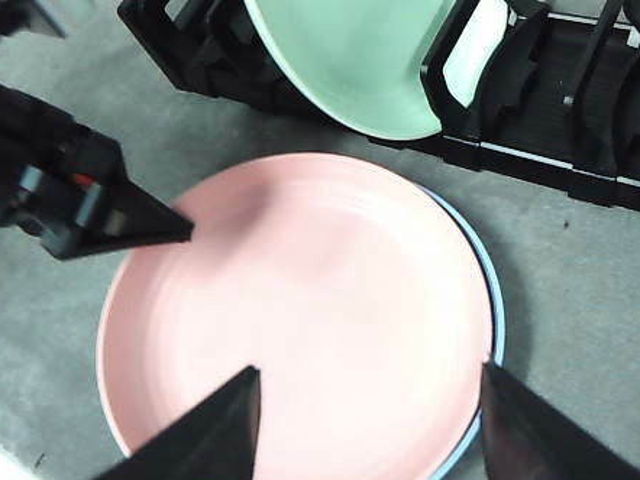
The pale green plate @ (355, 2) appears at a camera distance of 36.7 centimeters.
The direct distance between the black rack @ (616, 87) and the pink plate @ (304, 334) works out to 22.3 centimeters.
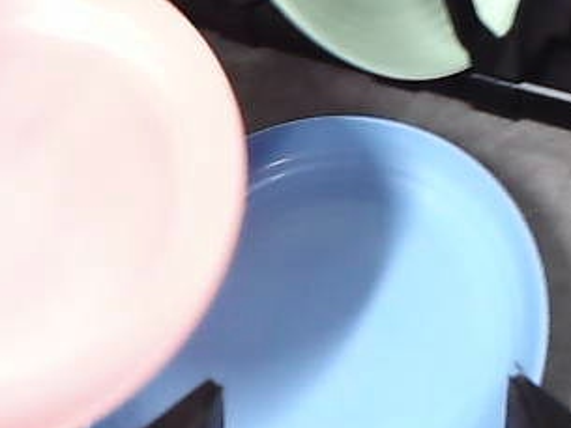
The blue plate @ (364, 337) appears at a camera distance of 35.6 centimeters.
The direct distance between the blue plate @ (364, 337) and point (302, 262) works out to 4.8 centimeters.
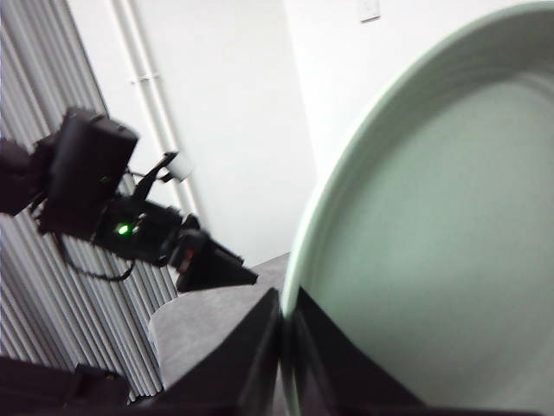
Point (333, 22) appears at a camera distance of 102.7 centimeters.
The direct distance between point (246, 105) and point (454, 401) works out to 108.1 centimeters.
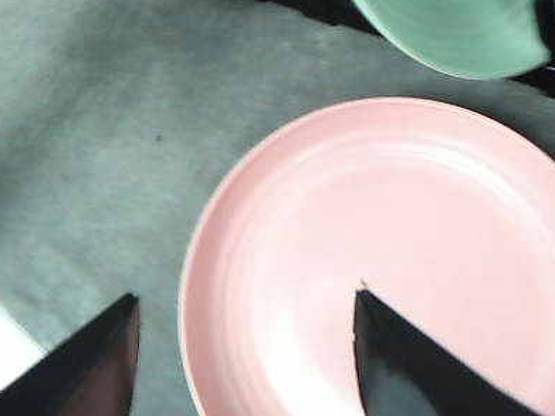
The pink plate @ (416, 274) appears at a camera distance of 32.3 centimeters.
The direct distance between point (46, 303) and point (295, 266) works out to 17.9 centimeters.
